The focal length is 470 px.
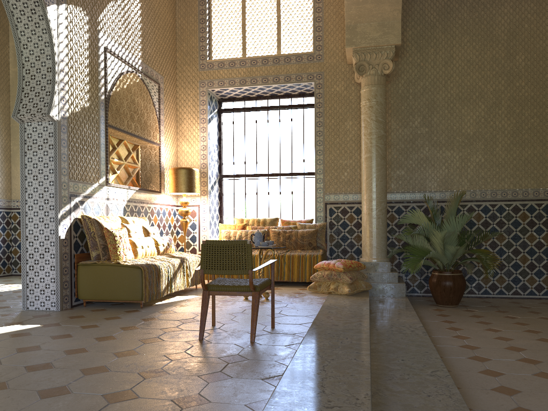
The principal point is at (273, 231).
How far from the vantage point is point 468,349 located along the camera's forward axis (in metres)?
6.60

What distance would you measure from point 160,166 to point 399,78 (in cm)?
618

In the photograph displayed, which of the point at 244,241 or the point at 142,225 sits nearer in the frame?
the point at 244,241

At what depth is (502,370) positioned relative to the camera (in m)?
5.64

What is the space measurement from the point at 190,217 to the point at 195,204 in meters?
0.35

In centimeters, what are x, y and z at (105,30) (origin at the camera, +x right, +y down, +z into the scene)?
(-327, -389, 916)

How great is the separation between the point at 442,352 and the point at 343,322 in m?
1.39

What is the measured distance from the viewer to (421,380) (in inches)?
186

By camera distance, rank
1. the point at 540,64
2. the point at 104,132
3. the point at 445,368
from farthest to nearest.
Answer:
the point at 540,64
the point at 104,132
the point at 445,368

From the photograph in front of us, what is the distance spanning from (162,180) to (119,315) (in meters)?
5.05

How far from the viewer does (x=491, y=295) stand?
11.1m

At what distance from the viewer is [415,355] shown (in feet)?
18.6

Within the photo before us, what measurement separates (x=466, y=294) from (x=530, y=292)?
1404mm

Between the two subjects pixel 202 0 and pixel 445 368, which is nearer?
pixel 445 368

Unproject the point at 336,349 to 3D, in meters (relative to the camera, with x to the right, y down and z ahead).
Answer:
(0.70, 1.30, 5.26)

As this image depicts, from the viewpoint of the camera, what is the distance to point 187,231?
12581 millimetres

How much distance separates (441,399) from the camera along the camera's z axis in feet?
13.8

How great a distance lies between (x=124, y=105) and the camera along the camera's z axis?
389 inches

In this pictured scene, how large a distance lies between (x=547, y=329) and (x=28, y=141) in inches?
357

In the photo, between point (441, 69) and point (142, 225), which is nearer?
point (142, 225)

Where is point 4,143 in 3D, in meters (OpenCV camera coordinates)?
(-7.60, -2.50, 13.35)

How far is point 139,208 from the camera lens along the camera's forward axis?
1050cm

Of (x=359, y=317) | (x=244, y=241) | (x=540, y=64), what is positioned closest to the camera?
(x=244, y=241)
